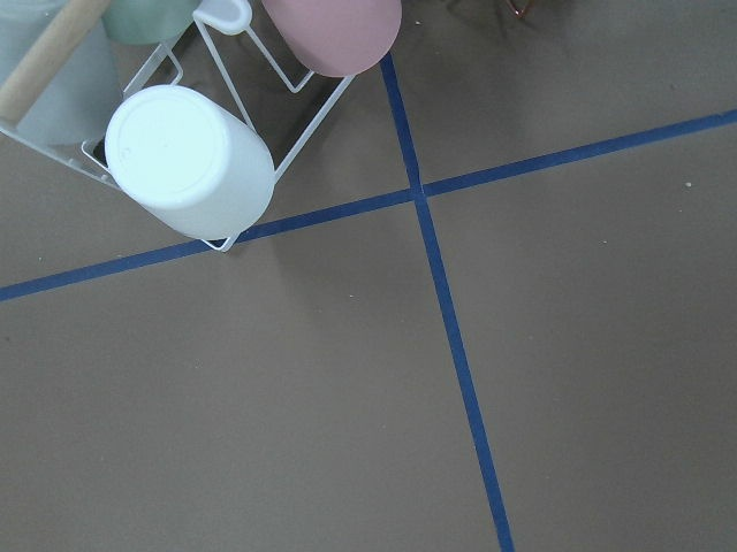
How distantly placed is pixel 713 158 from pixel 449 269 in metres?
0.215

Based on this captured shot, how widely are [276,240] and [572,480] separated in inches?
11.05

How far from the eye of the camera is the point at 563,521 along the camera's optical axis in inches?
15.38

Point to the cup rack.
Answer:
(222, 74)

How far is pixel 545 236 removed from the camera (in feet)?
1.311

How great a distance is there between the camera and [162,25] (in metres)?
0.312

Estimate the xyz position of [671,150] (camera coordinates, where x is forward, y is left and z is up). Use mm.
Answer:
(400, -227, 97)

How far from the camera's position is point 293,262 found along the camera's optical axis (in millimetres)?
402

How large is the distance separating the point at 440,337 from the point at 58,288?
0.290 metres

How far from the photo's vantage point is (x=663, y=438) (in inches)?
15.43

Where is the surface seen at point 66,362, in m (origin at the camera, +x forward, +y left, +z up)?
(0.401, 0.227, -0.063)

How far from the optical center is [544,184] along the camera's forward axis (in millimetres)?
401

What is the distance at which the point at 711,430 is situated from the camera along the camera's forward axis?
0.392 meters

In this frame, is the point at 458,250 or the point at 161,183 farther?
the point at 458,250

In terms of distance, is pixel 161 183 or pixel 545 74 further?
pixel 545 74

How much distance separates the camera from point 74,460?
1.306ft

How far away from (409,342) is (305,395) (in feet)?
0.283
